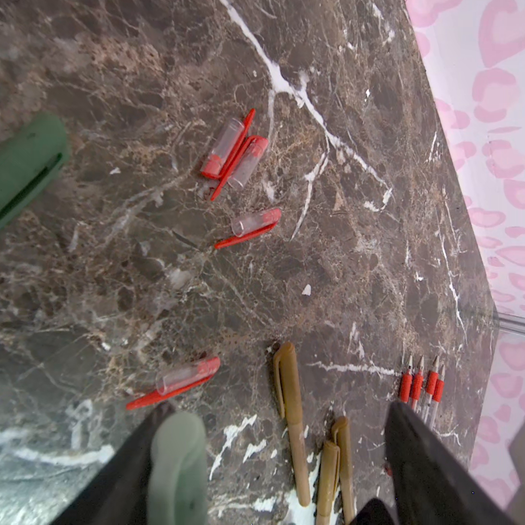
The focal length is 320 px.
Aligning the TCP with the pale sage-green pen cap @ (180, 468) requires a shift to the left.
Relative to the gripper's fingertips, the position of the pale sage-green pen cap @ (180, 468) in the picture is lower.
